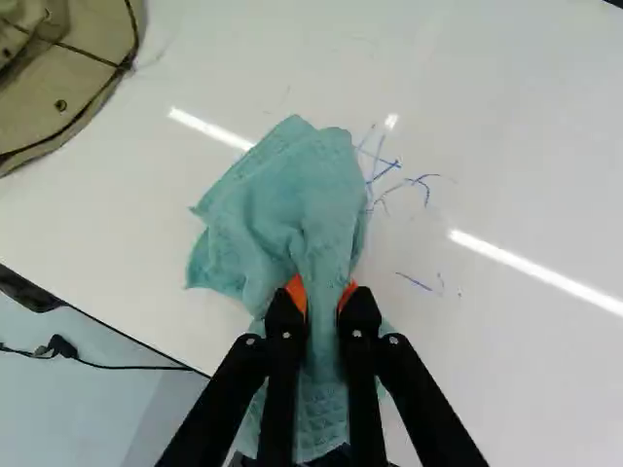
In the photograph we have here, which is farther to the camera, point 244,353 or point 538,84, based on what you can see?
point 538,84

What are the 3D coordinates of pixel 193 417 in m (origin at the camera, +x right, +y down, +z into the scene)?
(-0.049, 0.069, 0.089)

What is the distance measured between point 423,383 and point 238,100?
0.950 ft

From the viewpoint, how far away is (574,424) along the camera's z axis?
18.2cm

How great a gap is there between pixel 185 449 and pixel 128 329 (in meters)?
0.17

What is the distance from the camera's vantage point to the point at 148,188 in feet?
0.74

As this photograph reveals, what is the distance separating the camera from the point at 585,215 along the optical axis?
0.22 meters

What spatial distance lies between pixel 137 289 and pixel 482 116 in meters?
0.38

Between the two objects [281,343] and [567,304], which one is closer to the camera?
[281,343]

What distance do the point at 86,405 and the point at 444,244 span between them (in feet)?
4.38

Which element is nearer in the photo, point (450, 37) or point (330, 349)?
point (330, 349)

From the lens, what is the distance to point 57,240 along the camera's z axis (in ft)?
0.71

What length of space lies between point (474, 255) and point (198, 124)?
0.993 feet

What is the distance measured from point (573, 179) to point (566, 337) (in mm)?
155

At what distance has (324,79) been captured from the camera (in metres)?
0.25

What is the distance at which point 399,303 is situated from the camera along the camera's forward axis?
20.3cm

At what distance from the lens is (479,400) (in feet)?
0.61

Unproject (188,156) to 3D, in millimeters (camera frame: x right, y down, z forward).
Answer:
(-133, -87, 233)

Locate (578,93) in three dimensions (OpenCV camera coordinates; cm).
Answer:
(29.1, -16.7, 24.8)

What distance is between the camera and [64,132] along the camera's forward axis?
23.3cm

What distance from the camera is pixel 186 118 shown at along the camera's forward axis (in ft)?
0.80

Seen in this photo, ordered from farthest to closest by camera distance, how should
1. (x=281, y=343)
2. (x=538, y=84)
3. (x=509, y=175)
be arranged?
1. (x=538, y=84)
2. (x=509, y=175)
3. (x=281, y=343)

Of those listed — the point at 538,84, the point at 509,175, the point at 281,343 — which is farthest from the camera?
the point at 538,84
